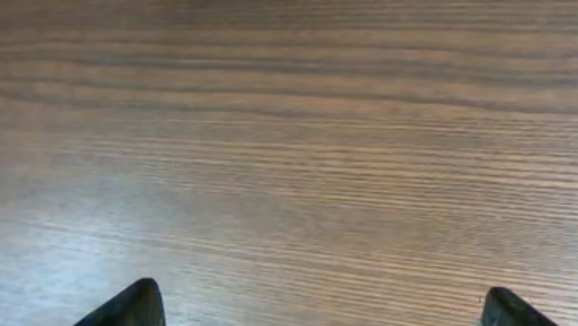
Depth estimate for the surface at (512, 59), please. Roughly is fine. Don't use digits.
Eighteen centimetres

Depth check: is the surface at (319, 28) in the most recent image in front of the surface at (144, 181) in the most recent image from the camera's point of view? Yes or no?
Yes

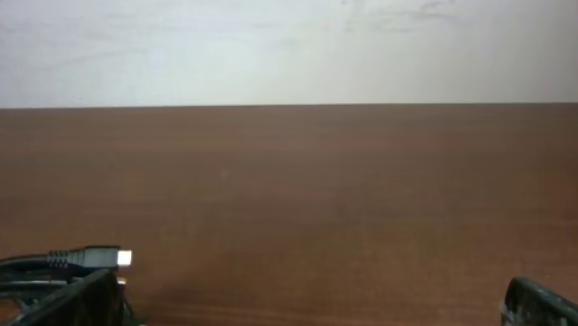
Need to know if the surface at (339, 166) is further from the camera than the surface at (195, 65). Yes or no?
No

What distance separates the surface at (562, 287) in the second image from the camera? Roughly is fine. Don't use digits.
Twenty-nine centimetres

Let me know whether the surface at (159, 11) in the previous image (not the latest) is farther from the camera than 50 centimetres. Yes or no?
No

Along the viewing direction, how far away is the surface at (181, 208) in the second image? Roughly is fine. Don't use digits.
Forty-three centimetres

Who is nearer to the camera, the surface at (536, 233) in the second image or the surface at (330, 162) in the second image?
The surface at (536, 233) in the second image

